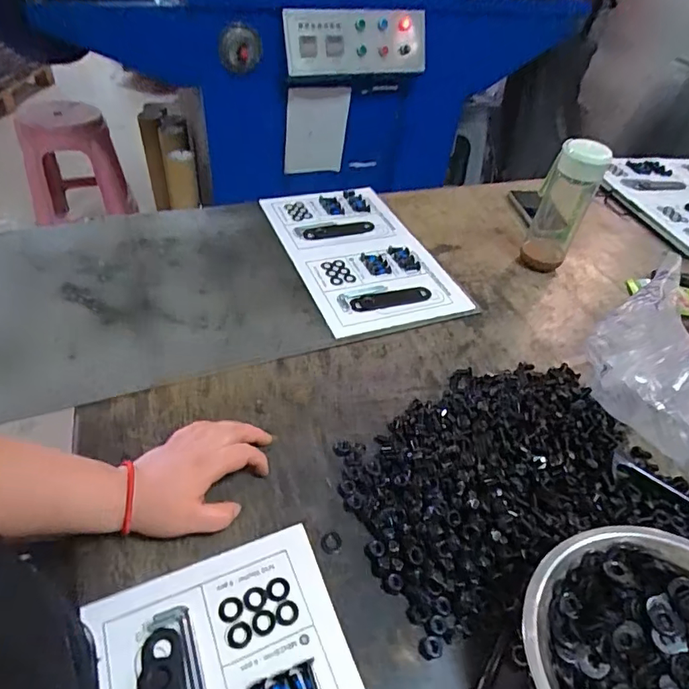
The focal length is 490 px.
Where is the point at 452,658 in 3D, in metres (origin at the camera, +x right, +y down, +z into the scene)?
(0.088, 0.255, 0.397)

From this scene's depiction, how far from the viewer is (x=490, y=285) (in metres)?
0.78

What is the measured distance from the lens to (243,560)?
43.7cm

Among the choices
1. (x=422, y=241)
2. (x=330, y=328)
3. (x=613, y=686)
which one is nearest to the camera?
(x=613, y=686)

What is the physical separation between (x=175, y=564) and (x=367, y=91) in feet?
5.24

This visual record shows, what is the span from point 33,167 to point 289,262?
1.84m

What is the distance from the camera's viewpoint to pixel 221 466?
450 millimetres

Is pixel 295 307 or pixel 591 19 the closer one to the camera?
pixel 295 307

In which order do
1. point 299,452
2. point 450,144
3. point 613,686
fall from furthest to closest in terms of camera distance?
1. point 450,144
2. point 299,452
3. point 613,686

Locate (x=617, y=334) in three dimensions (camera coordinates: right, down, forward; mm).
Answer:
(292, -10, 524)

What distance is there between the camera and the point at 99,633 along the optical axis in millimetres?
385

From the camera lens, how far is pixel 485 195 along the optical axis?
3.296ft

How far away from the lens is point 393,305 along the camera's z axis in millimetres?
714

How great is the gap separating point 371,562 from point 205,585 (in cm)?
14.6

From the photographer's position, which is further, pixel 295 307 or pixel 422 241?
pixel 422 241

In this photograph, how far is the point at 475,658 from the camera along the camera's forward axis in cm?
39.7

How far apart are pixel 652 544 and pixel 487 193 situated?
2.542 feet

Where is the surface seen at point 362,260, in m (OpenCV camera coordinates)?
(0.028, -0.135, 0.792)

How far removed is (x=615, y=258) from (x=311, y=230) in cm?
56.6

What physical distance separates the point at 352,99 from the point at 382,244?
1.02m

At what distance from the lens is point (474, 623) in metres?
0.41

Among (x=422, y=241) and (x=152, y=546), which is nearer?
(x=152, y=546)

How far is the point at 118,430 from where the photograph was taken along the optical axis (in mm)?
531
